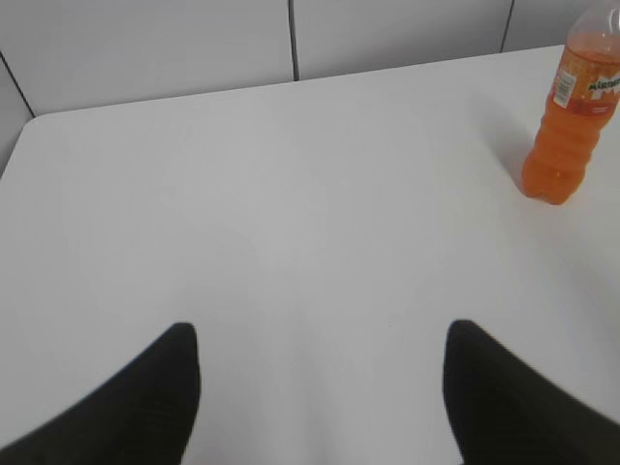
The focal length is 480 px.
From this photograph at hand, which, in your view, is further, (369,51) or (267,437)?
(369,51)

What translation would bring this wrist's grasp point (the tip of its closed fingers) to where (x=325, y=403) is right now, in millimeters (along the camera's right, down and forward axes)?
(10, 110, 253)

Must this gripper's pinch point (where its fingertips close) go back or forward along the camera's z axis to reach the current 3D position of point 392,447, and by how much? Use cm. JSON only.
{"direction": "forward", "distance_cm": 22.8}

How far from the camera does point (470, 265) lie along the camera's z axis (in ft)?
1.52

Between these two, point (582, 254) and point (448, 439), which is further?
point (582, 254)

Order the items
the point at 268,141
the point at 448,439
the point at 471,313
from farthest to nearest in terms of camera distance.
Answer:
the point at 268,141, the point at 471,313, the point at 448,439

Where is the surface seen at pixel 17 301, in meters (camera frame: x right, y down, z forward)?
(-0.280, 0.082, 0.462)

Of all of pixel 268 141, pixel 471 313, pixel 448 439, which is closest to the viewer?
pixel 448 439

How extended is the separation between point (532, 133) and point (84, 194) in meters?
0.56

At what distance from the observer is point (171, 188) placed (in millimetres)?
572

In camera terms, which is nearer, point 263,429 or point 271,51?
point 263,429

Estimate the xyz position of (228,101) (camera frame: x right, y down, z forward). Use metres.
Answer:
(-0.122, -0.172, 0.712)

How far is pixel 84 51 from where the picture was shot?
2.186ft

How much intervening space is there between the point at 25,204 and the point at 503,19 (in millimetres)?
733

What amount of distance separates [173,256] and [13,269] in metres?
0.16

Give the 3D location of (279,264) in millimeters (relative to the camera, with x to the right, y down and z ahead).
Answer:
(-31, 48, 476)

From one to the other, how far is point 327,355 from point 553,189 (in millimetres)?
297

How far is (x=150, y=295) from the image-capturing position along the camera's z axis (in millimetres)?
457

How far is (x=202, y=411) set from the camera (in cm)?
37.4

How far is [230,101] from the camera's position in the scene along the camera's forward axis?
2.336 feet

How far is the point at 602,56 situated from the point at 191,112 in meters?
0.51

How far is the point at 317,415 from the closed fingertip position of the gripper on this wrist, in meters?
0.27

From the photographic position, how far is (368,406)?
369 mm

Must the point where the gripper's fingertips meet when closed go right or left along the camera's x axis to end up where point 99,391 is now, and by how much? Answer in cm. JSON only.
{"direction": "left", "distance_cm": 4.1}

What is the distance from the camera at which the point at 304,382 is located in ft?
1.27

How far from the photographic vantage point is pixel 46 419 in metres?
0.38

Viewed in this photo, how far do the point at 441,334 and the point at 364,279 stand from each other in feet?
0.28
